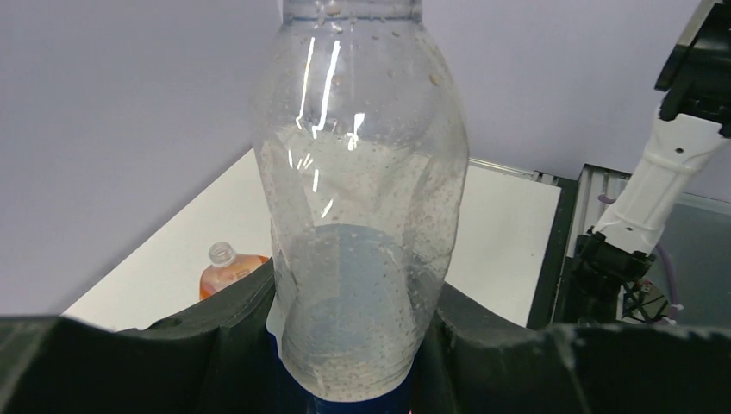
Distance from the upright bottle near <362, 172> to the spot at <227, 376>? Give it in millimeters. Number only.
45
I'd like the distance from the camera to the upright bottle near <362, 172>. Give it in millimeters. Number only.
68
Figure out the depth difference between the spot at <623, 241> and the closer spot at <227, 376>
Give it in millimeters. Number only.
386
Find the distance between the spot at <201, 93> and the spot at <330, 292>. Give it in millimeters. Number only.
807
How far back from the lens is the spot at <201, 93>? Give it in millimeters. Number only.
762
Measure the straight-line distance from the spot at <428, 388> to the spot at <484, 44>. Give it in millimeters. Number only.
758
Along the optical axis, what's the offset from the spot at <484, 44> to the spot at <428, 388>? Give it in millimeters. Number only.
-630
